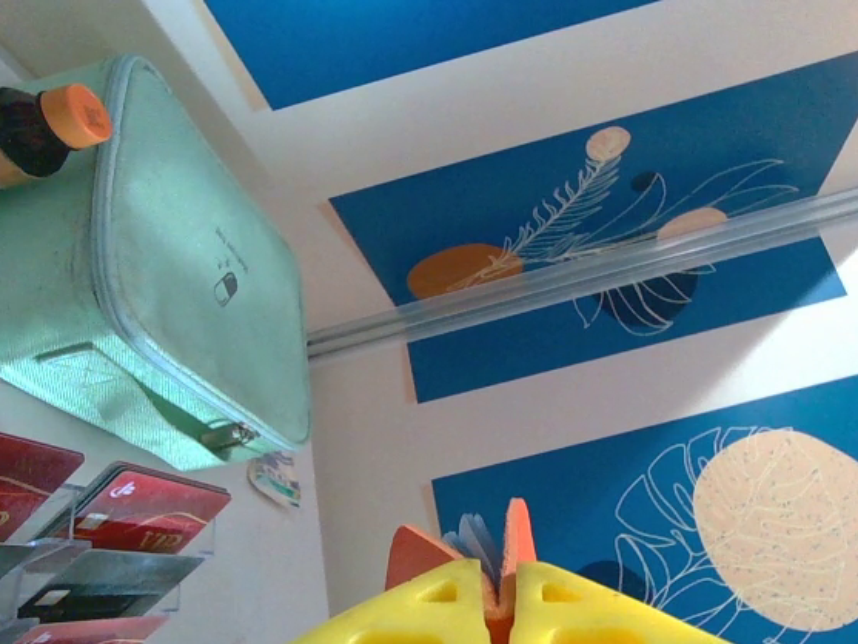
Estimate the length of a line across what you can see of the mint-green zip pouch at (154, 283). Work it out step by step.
True span ≈ 25.8 cm
Opposite edges: (154, 70), (154, 452)
Span in the image = 452 - 70 = 382 px
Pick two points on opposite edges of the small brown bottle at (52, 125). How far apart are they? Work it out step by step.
True span ≈ 4.0 cm
Opposite edges: (51, 90), (55, 172)
Span in the image = √((55 - 51)² + (172 - 90)²) = 82 px
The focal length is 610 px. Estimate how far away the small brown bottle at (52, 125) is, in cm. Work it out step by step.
Distance from the camera = focal length × true span / span in the image = 610 × 4.0 / 82 = 29.8 cm
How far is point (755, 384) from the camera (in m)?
0.804
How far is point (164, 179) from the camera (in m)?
0.389
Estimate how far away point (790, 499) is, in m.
0.745
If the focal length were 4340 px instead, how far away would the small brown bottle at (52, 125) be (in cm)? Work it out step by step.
Distance from the camera = focal length × true span / span in the image = 4340 × 4.0 / 82 = 211.7 cm
